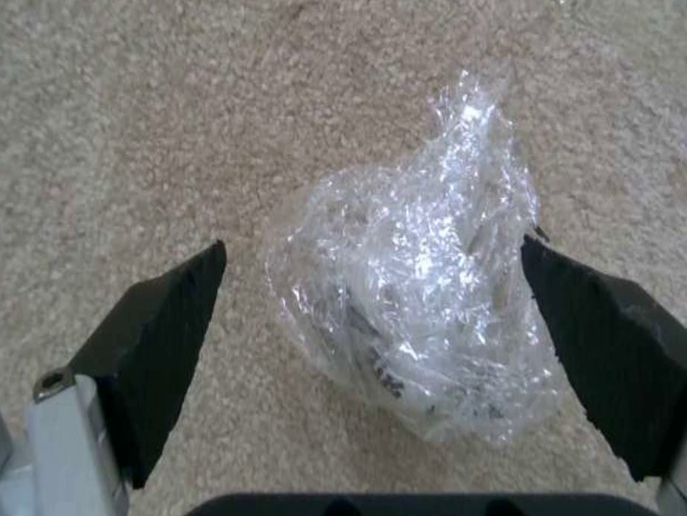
> Depth to the spot at pixel (261, 99), please.
15.1 cm.
> distance from camera to the spot at pixel (581, 58)?
17.1 cm.
> What's the depth of the spot at pixel (657, 204) in this frame?
17.2 cm.
> Is the camera more than 30 cm away from the spot at pixel (536, 196)? Reply YES or NO.
NO.
